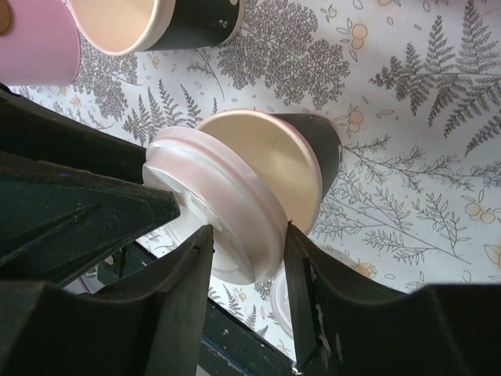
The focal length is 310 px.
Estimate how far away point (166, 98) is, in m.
0.325
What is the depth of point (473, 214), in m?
0.216
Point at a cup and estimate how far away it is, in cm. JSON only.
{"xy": [119, 27], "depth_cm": 21.5}
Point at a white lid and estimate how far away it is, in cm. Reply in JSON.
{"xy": [279, 294], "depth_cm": 30.5}
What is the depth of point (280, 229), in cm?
13.9
